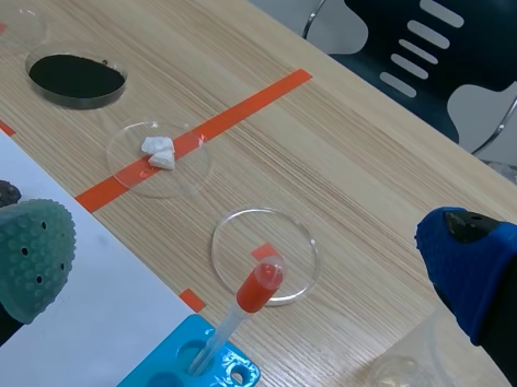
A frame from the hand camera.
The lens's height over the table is 29.2 centimeters.
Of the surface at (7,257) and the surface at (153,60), the surface at (7,257) is higher.
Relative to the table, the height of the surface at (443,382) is 8.8 centimeters.
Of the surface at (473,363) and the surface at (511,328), the surface at (473,363) is lower.
